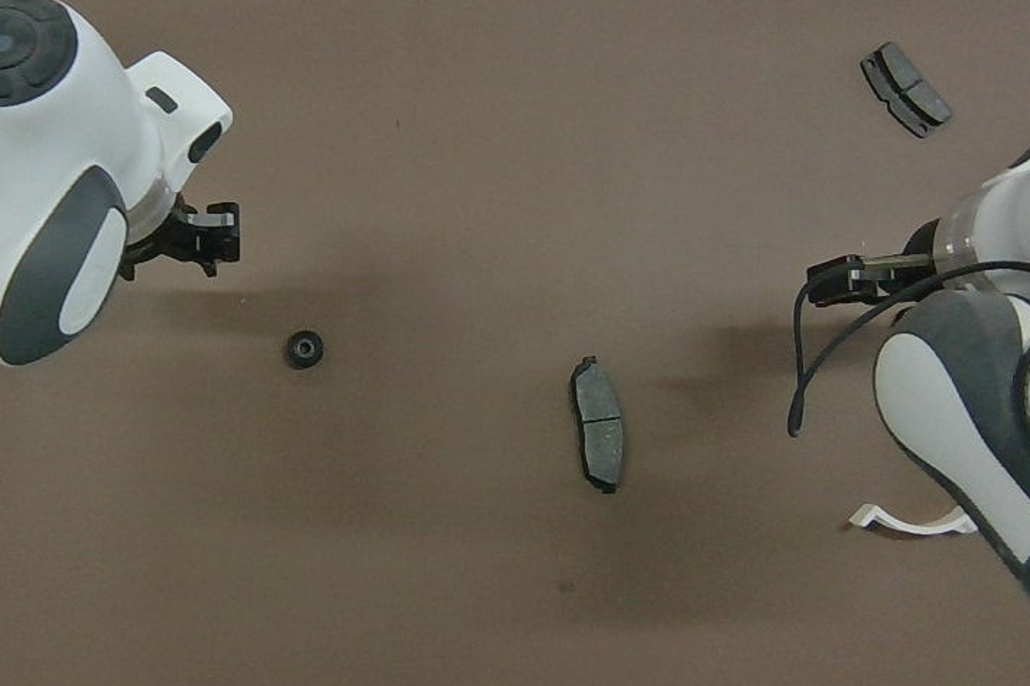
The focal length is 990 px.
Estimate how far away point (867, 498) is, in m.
0.856
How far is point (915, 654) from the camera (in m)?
0.847
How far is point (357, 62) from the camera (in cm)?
91.1
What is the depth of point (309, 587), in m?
0.850
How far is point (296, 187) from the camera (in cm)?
89.5
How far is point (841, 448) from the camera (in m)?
0.862
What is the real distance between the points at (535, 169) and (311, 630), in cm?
45.0
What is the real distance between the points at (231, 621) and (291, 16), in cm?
54.6
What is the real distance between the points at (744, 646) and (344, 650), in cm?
34.3
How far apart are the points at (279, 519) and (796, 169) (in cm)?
55.8
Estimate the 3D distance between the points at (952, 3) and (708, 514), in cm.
53.1
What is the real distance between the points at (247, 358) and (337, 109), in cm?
24.1
